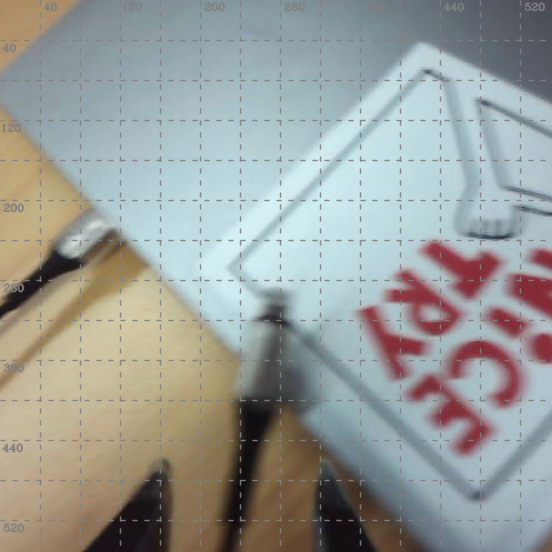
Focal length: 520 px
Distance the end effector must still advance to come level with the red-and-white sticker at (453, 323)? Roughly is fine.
29 millimetres.
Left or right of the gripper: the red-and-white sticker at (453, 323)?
Right.
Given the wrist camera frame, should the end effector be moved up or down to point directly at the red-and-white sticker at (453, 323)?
Up.
